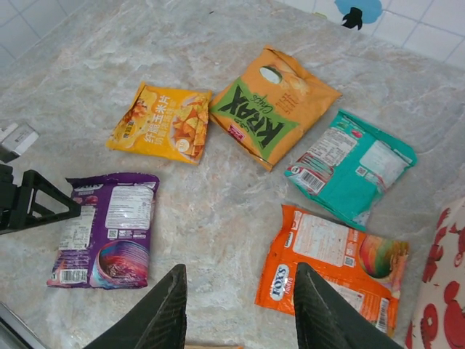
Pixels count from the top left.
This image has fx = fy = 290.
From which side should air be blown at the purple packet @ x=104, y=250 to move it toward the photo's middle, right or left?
left
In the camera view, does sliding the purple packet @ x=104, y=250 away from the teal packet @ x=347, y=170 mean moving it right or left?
left
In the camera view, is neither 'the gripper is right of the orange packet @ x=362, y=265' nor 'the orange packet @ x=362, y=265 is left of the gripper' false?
no
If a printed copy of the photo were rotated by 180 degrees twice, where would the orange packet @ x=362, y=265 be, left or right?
right
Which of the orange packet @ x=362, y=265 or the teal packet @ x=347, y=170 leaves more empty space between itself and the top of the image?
the orange packet
